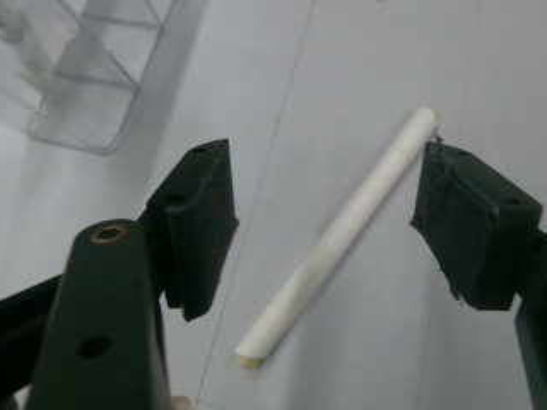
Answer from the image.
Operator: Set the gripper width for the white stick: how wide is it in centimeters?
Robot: 1.3 centimetres.
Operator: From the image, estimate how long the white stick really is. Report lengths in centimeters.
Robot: 14.7 centimetres.
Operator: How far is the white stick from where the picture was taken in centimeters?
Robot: 16.8 centimetres.
